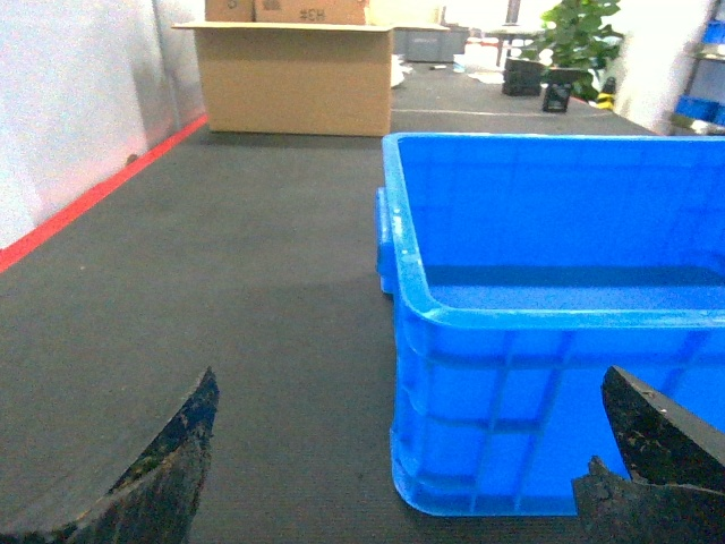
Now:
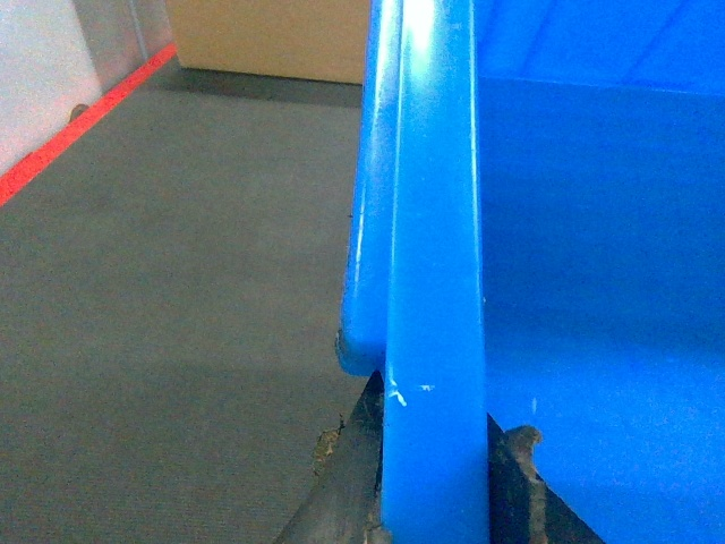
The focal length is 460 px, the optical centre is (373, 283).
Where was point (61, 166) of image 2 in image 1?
[126, 189]
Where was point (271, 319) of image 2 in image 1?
[314, 259]
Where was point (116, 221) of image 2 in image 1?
[179, 216]
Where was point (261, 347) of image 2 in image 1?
[310, 272]
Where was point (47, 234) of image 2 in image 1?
[127, 224]
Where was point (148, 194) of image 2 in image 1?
[201, 201]
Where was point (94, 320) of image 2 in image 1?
[179, 265]
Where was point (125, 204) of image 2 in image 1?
[183, 207]
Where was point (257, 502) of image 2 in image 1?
[326, 342]
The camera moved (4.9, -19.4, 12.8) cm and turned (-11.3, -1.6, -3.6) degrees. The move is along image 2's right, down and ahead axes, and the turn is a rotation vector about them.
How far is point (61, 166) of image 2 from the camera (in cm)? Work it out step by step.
Match in image 1: (126, 189)
Lens distortion: small
With the camera's turn undone = (126, 189) rotated by (11.3, 1.6, 3.6) degrees = (136, 75)
Parallax in y = 75 - 166 = -91 px
Pixels from centre = 75 - 283 = -208 px
Depth = (focal length × move down - pixels from centre × move ahead) / parallax = (460 × (-19.4) - (-208) × 12.8) / (-91) = (-8924 - (-2662.4)) / (-91) = -6261.6 / (-91) = 68.8 cm
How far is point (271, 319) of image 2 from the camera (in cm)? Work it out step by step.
Match in image 1: (314, 259)
Lens distortion: small
With the camera's turn undone = (314, 259) rotated by (11.3, 1.6, 3.6) degrees = (330, 163)
Parallax in y = 163 - 319 = -156 px
Pixels from centre = 163 - 283 = -120 px
Depth = (focal length × move down - pixels from centre × move ahead) / parallax = (460 × (-19.4) - (-120) × 12.8) / (-156) = (-8924 - (-1536)) / (-156) = -7388 / (-156) = 47.4 cm
